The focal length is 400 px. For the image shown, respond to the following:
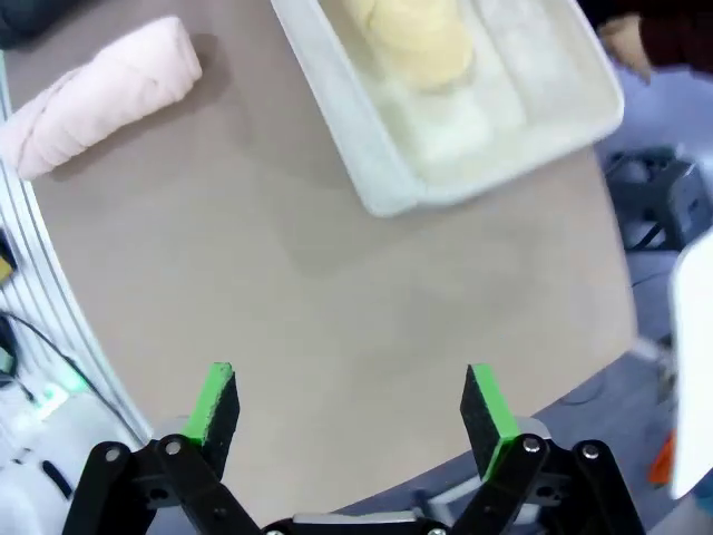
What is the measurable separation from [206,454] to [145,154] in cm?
34.1

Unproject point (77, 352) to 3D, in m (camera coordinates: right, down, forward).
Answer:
(-0.423, 0.113, 0.499)

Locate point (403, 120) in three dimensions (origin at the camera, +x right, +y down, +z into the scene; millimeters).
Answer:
(44, -153, 375)

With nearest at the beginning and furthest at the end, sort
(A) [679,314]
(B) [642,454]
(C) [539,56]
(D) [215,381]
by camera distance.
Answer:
(D) [215,381]
(C) [539,56]
(A) [679,314]
(B) [642,454]

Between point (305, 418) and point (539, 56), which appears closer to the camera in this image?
point (539, 56)

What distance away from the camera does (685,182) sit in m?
1.016

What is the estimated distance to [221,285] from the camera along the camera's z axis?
37.6 cm

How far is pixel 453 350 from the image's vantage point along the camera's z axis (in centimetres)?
42.0

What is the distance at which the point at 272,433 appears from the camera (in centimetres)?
40.8

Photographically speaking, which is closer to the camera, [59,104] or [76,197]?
[59,104]

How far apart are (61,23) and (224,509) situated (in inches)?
19.77

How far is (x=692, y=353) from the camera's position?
0.497 metres

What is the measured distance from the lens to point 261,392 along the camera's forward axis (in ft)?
1.309

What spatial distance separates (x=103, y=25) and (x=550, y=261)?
559mm

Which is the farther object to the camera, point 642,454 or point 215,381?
point 642,454

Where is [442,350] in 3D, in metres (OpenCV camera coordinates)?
(0.089, 0.077, 0.419)

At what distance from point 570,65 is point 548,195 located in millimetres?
151

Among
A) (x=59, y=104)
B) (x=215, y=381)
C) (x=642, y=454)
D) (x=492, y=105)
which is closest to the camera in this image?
(x=215, y=381)

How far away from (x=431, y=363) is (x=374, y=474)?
14.9 cm

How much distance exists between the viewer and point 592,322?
443mm

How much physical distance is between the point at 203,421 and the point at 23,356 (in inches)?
24.93

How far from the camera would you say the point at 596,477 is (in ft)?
0.260

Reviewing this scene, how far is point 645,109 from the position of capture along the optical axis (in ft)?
4.444
